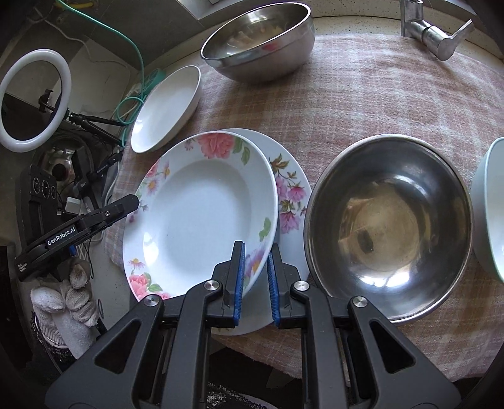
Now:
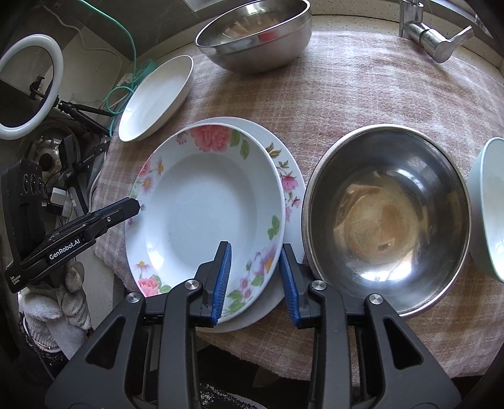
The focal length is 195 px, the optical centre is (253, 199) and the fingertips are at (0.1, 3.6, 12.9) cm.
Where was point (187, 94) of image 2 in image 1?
[196, 105]
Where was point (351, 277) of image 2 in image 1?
[355, 282]
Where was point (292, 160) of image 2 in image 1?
[299, 170]
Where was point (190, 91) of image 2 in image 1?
[200, 101]
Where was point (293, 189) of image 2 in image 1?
[301, 199]
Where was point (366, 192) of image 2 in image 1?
[371, 199]
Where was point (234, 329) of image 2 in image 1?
[249, 331]
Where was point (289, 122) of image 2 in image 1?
[297, 131]
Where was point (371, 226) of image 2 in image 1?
[376, 232]
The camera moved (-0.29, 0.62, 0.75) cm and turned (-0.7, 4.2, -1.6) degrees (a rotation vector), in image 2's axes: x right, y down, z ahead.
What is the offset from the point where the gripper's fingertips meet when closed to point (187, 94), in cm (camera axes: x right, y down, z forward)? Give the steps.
In image 1: (196, 105)
Lens distortion: too large to triangulate
Estimated depth: about 23.6 cm
Right of the camera: about -9.4 cm
Down from the camera: about -14.8 cm
From the fingertips = (right, down, depth) - fingertips = (-9.4, -14.8, 23.6) - (0.1, 3.6, 12.9) = (-9.5, -18.4, 10.7) cm
Between the fingers? no
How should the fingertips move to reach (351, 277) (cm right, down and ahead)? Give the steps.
In image 1: (355, 282)
Lens distortion: too large to triangulate
Estimated depth: about 11.0 cm
Right of the camera: about 6.6 cm
Down from the camera: about 5.3 cm
From the fingertips = (right, down, depth) - fingertips = (6.6, 5.3, 11.0) - (0.1, 3.6, 12.9) = (6.5, 1.7, -1.9) cm
Between the fingers? no
